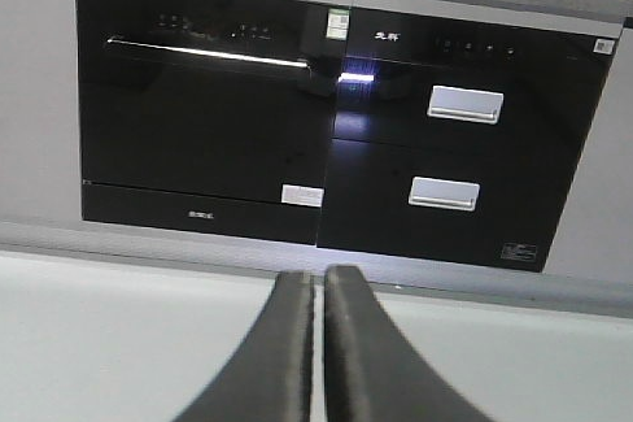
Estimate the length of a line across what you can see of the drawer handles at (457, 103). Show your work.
Real size ≈ 16.5 cm
Opposite edges: (430, 100), (500, 109)
Apparent size = √((500 - 430)² + (109 - 100)²) = 71 px
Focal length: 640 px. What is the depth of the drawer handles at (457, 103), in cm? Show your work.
Distance from the camera = focal length · real size / apparent size = 640 · 16.5 / 71 = 148.7 cm
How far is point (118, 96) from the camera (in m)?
1.460
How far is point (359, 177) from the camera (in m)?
1.559
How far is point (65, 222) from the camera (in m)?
1.610
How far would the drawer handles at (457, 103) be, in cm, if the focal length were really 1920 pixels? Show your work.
Distance from the camera = focal length · real size / apparent size = 1920 · 16.5 / 71 = 446.2 cm
